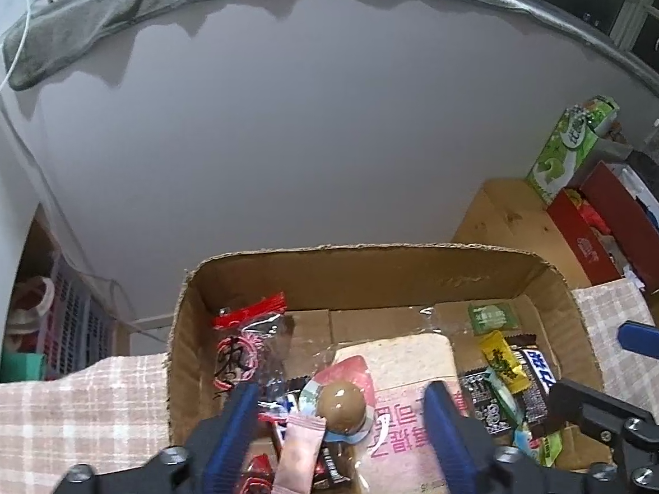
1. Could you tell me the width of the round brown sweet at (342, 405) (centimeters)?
2.5 cm
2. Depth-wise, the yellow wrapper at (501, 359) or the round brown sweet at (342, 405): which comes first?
the round brown sweet
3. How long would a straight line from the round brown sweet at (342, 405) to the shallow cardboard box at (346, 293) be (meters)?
0.089 m
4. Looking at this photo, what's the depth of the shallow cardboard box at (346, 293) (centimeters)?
23.7 cm
